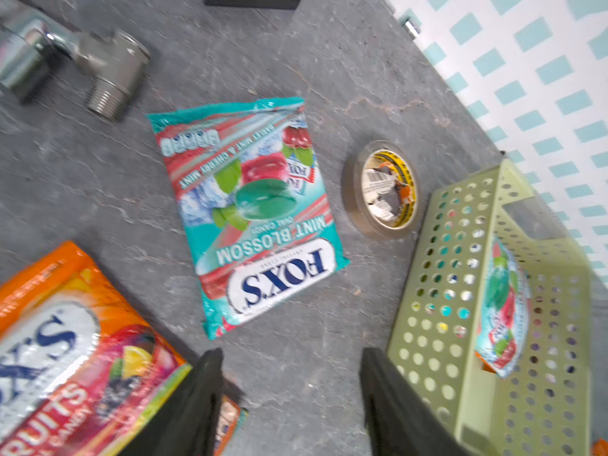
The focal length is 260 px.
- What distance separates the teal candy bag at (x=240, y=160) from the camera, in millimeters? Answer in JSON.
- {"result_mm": 201}
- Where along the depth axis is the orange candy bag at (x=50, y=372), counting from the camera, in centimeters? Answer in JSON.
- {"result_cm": 13.9}
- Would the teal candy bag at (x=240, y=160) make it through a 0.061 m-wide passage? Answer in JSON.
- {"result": false}
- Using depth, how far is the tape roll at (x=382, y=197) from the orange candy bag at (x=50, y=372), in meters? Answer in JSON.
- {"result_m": 0.296}
